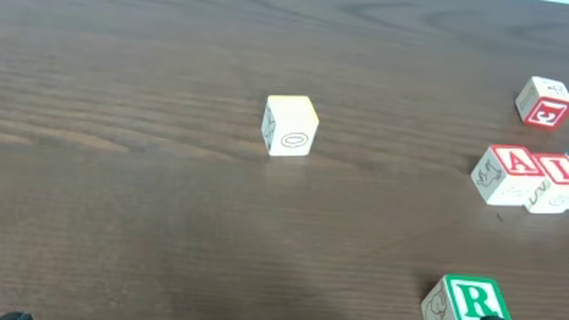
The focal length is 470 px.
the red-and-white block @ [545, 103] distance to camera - 407 mm
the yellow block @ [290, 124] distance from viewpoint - 314 mm
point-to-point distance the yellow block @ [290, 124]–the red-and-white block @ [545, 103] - 234 mm
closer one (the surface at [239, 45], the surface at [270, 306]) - the surface at [270, 306]
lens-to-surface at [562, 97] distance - 407 mm
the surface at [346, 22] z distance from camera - 498 mm
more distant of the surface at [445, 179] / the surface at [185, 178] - the surface at [445, 179]
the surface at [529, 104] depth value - 417 mm
